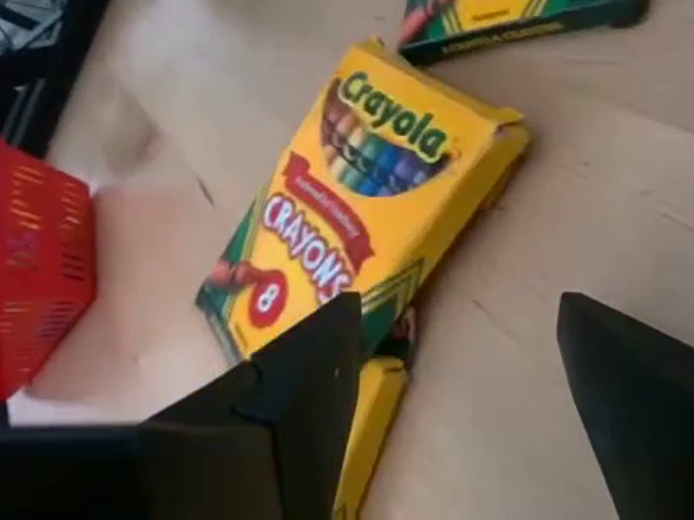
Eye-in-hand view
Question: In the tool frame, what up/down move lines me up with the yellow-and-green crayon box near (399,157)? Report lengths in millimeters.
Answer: 24 millimeters up

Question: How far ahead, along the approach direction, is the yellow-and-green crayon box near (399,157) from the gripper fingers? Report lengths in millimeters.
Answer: 43 millimeters

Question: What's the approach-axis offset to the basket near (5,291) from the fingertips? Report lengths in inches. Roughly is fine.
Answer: 5 inches

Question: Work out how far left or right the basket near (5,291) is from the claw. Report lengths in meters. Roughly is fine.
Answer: 0.22 meters to the left

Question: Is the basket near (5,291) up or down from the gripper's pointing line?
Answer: Down

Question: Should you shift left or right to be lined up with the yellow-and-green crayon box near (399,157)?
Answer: Left

